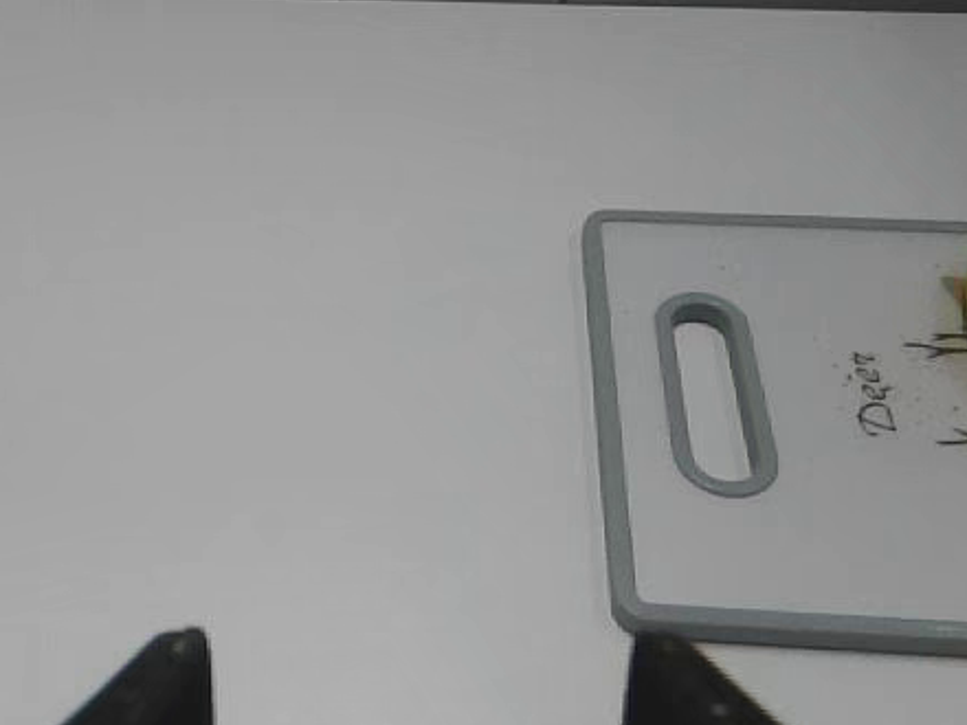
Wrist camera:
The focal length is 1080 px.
Using clock directions with 12 straight ahead, is the handle nearer 9 o'clock or 3 o'clock for someone behind the camera facing the same way? -> 3 o'clock
If this photo were mirrored left to right, would the handle end up on the left half? -> yes
